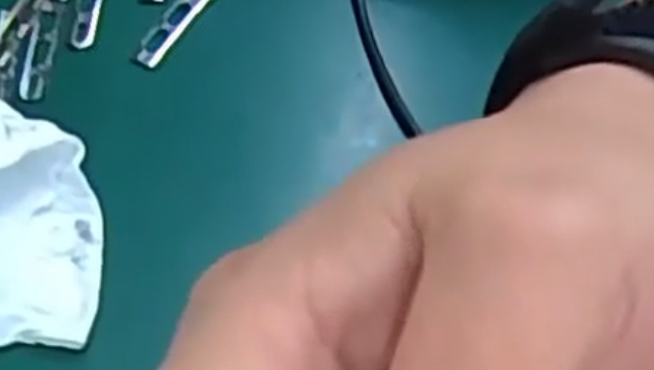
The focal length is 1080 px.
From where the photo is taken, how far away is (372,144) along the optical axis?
35.1cm

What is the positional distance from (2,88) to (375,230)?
0.238 metres

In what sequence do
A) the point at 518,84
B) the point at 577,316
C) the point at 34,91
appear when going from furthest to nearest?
the point at 34,91 → the point at 518,84 → the point at 577,316

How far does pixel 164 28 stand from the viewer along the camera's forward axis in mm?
372

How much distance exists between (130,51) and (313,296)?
0.237 m

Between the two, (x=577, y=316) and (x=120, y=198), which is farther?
(x=120, y=198)

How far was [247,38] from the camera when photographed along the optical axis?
37.6cm

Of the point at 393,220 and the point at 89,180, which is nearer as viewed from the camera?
the point at 393,220

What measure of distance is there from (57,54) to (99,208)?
0.226ft

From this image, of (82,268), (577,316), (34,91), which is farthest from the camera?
(34,91)

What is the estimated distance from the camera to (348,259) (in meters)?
0.150

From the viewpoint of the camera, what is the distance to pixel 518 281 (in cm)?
13.3

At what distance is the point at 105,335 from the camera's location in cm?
30.5

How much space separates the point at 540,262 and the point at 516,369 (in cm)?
1.3

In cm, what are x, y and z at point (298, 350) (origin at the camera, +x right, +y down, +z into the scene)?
(-0.4, 2.2, 14.6)

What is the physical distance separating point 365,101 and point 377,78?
0.011 meters

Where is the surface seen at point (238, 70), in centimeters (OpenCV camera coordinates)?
(-3.0, -3.9, 36.9)

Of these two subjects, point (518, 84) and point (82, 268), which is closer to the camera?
point (518, 84)

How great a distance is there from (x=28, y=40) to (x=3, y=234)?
0.080m

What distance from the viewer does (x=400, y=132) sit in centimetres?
35.5

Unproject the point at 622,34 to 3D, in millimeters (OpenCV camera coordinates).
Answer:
(53, -27, 202)

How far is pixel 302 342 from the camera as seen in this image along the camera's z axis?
147 millimetres

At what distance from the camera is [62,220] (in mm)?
323
